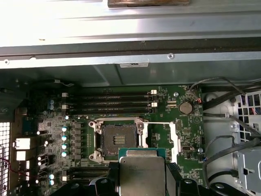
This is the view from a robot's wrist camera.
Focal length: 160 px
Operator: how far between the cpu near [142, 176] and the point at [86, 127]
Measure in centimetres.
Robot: It comes to 16.0 centimetres.
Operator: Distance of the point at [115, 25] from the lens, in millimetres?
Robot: Around 310 millimetres.
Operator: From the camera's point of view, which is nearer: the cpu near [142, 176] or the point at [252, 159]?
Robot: The cpu near [142, 176], I think.
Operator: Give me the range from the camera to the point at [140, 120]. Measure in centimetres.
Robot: Looks like 27.1 centimetres.
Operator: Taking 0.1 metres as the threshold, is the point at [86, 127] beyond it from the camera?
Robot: yes
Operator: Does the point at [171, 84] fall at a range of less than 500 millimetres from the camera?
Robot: yes
